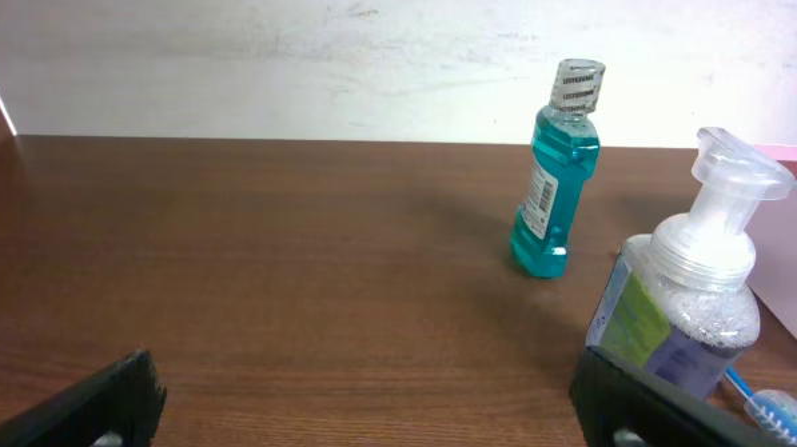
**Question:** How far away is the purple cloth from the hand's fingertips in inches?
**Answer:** I can't find the purple cloth in this picture.

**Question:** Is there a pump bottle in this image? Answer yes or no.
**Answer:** Yes.

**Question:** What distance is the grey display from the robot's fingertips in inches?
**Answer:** I don't see a grey display.

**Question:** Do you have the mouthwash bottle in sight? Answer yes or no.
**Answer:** Yes.

